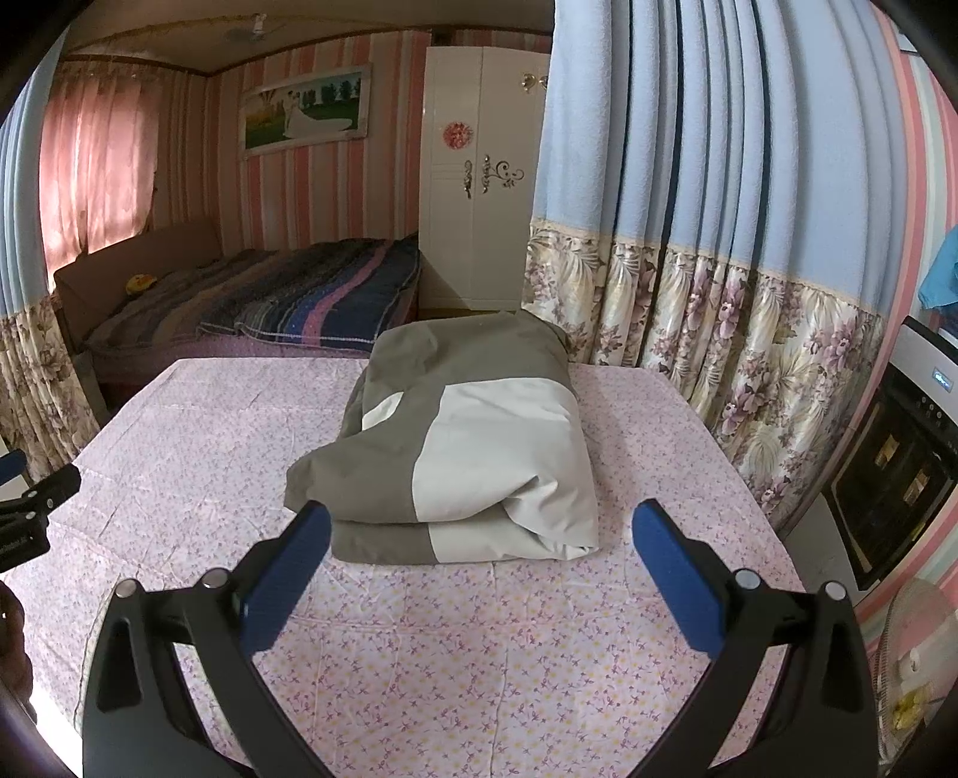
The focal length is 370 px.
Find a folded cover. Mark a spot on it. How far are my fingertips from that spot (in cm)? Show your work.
Where the fingertips would meet: at (482, 494), depth ≈ 12.9 cm
Folded cover: at (473, 455), depth ≈ 28.2 cm
Forward = object depth − fingertip depth = 28.2 − 12.9 = 15.3 cm
Right of the fingertips ≈ -0.6 cm
Down from the fingertips ≈ 1.2 cm
Straight-line distance = √(forward² + right² + down²) = √(15.3² + (-0.6)² + 1.2²) = 15.4 cm
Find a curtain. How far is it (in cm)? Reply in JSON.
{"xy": [689, 270], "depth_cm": 55.5}
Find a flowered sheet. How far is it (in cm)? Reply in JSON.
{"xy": [479, 659], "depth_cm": 22.7}
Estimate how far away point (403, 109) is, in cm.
240.4
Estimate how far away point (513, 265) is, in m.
2.636
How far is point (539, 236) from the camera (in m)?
0.617
